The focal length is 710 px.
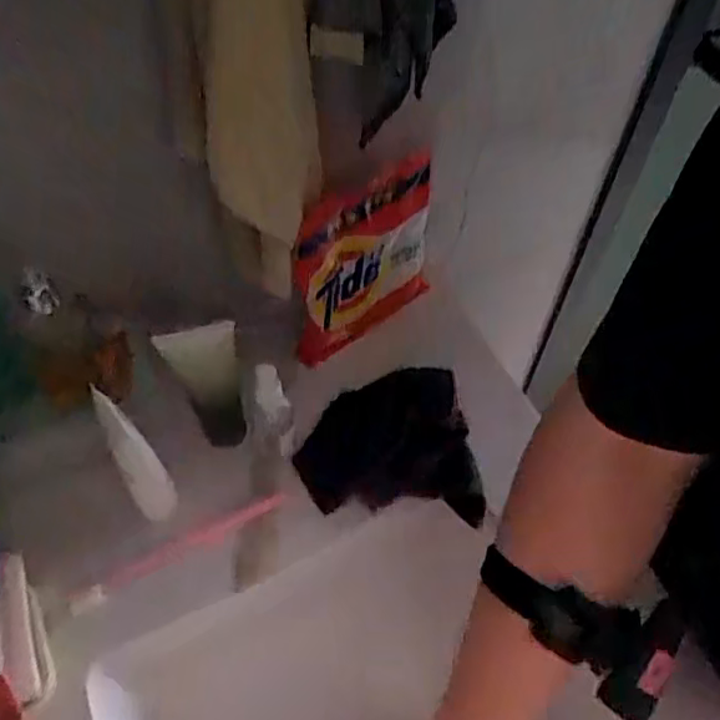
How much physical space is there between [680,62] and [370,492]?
0.546 metres

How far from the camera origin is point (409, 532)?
2.002ft

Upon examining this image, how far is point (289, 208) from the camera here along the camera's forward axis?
623 mm

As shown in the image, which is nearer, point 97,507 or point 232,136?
point 232,136

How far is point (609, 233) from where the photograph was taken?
91.4 centimetres

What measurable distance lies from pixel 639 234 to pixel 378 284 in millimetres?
459

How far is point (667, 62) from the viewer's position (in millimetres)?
726

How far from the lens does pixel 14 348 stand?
21.59 inches

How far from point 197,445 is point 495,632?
0.334m

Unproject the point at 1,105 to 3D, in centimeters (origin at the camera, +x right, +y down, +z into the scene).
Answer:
(-32.9, -23.4, 65.2)

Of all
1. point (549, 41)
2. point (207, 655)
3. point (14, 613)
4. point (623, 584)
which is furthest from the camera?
point (549, 41)

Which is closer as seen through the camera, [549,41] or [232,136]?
[232,136]

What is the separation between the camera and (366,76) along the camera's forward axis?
51.8 cm

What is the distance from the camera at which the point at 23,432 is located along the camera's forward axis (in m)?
0.581

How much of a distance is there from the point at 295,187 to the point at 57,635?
1.309ft

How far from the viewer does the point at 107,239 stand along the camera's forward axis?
2.461 feet

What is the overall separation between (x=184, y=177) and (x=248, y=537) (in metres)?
0.317

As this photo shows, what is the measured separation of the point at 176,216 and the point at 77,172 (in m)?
0.102

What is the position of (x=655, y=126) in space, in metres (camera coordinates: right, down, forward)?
(0.330, -0.261, 0.793)

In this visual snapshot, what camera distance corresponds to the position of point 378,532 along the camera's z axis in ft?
2.009

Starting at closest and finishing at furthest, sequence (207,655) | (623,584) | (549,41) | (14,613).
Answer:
(623,584)
(14,613)
(207,655)
(549,41)

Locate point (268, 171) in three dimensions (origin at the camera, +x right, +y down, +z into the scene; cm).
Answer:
(-7.6, -15.6, 58.9)
